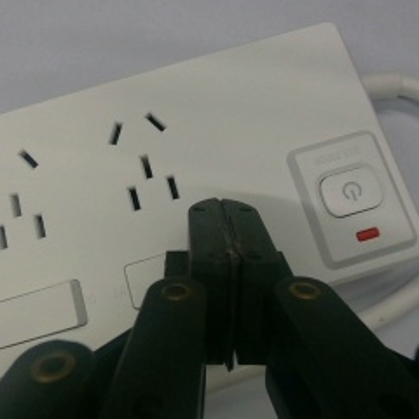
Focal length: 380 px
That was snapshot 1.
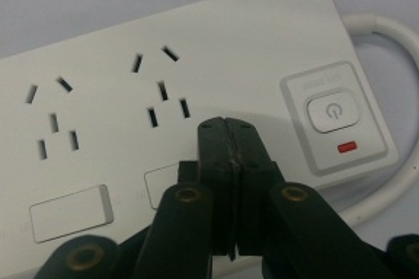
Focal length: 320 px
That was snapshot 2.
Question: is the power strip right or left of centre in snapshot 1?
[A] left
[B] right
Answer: [A]

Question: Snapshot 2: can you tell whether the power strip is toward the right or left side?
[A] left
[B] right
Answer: [A]

